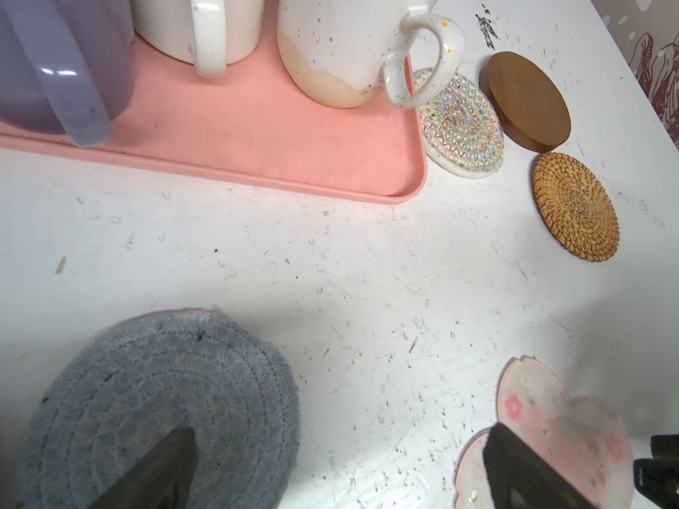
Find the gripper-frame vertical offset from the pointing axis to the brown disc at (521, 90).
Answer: up: 0.088 m
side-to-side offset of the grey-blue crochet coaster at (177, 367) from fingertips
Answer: left: 0.073 m
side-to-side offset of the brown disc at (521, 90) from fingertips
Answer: right: 0.191 m
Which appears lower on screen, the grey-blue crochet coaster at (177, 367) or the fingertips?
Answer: the fingertips
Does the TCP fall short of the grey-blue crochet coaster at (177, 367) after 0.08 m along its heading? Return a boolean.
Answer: false
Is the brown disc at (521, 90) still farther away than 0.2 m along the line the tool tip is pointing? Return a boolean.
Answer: true
